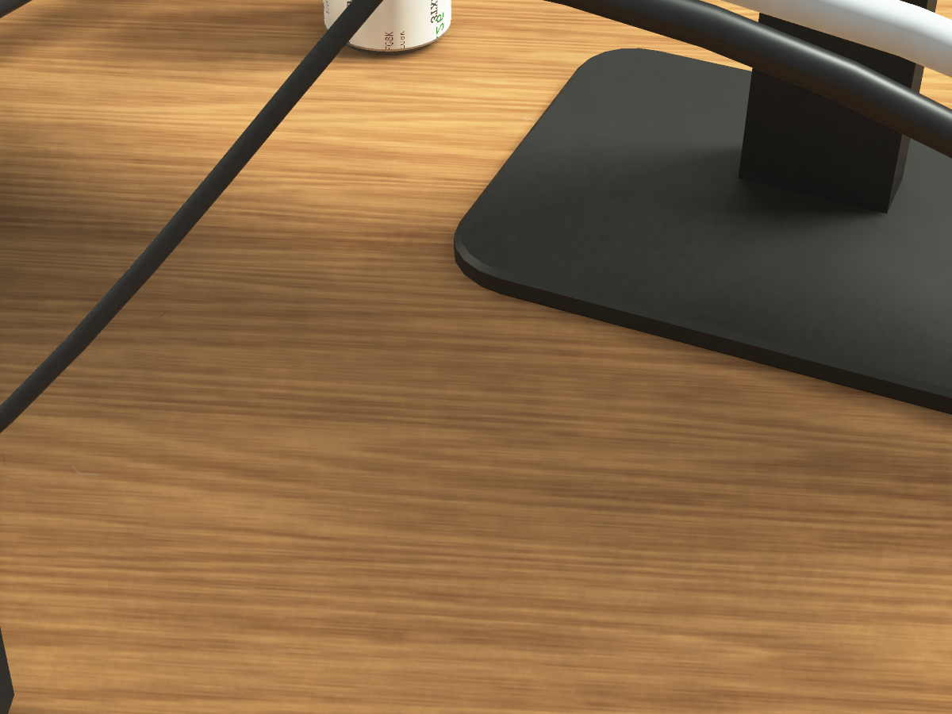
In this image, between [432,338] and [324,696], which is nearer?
[324,696]

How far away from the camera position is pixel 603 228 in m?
0.639

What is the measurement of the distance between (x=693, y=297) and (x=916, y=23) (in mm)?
373

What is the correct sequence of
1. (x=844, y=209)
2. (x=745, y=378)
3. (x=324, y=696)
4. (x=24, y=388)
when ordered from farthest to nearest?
(x=844, y=209) → (x=745, y=378) → (x=324, y=696) → (x=24, y=388)

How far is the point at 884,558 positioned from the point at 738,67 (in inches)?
11.15

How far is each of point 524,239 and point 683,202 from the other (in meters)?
0.062

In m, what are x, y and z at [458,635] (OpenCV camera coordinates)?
(-0.005, 0.076, 0.502)

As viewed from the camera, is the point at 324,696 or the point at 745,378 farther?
the point at 745,378

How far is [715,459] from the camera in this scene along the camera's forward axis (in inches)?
22.06

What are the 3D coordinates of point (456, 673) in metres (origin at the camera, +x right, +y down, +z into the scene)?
(-0.005, 0.085, 0.491)

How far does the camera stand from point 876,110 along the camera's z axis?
0.320 meters

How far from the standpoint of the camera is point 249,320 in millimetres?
610

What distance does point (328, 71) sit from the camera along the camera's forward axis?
2.429 ft

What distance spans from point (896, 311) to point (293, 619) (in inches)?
9.11

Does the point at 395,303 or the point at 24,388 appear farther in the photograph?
the point at 395,303

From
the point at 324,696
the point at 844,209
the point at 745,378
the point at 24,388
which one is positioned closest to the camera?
the point at 24,388

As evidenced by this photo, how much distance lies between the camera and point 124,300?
34.5 cm

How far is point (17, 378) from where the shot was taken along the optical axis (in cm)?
58.5

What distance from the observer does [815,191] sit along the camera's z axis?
65.6cm

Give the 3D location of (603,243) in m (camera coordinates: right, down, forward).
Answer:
(0.044, -0.039, 0.632)

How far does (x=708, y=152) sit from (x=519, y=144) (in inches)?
2.78

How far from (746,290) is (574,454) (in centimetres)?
9.5

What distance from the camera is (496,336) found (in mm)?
606
